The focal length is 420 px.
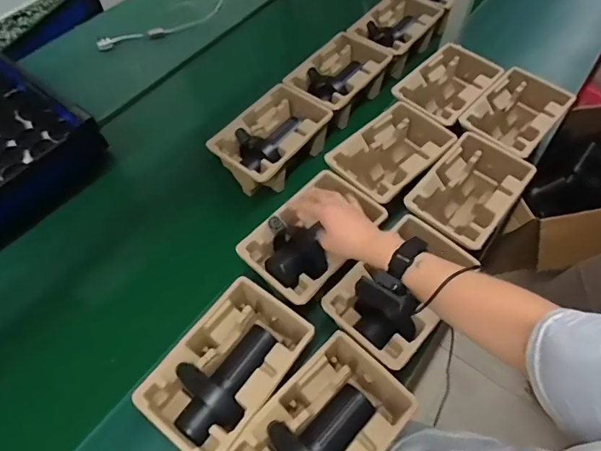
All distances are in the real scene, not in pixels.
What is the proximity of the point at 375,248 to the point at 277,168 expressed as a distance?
306 mm

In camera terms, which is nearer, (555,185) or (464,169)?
(464,169)

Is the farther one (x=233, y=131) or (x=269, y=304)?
(x=233, y=131)

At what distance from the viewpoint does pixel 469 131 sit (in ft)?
2.586

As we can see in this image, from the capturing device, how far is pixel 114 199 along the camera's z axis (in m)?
0.901

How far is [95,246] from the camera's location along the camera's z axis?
863 millimetres

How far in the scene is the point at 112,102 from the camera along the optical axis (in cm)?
109.3

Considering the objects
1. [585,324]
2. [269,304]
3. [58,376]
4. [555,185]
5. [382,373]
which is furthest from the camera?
[555,185]

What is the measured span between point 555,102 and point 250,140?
0.605 meters

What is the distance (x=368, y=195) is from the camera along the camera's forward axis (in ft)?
2.368

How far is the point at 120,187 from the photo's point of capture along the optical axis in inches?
35.98

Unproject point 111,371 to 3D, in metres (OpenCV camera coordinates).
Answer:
(-0.360, 0.279, 0.798)

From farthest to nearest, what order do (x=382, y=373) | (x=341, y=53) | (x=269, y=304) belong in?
1. (x=341, y=53)
2. (x=269, y=304)
3. (x=382, y=373)

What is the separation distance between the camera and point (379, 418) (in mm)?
543

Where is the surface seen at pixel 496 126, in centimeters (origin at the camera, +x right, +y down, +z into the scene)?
(40.4, -20.5, 86.3)

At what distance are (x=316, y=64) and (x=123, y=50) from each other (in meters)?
0.523

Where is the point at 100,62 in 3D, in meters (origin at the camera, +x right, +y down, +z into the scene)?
(-0.506, -0.413, 1.060)

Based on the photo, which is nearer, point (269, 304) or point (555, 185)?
point (269, 304)

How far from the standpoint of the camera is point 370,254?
53.7 cm

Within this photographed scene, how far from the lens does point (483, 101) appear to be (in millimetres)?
829

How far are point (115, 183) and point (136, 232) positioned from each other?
11.5 cm

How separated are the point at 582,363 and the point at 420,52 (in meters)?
0.930

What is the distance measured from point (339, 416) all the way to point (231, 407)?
0.478 feet
